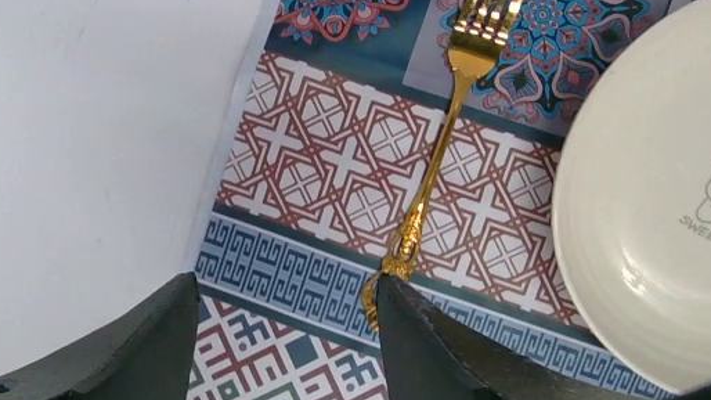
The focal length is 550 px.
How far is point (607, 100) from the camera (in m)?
0.26
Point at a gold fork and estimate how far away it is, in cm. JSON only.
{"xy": [484, 21], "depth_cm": 27.3}
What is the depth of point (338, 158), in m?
0.29
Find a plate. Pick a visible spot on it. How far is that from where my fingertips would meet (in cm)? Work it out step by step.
Where the fingertips would meet: at (286, 285), depth ≈ 14.9 cm
Plate: at (643, 176), depth ≈ 27.1 cm
Ahead = object depth − fingertip depth = 27.1 − 14.9 = 12.2 cm
Right of the fingertips ≈ 17.9 cm
Down from the fingertips ≈ -4.1 cm
Distance = √(ahead² + right² + down²) = √(12.2² + 17.9² + (-4.1)²) = 22.0 cm
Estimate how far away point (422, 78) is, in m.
0.28
